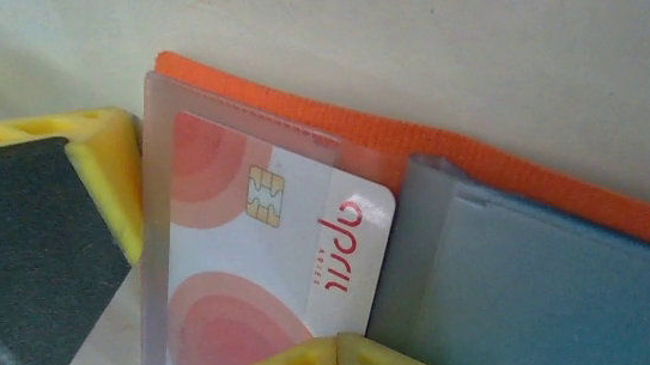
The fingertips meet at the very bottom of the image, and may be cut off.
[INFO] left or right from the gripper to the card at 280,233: Left.
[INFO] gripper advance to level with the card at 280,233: 0.6 inches.
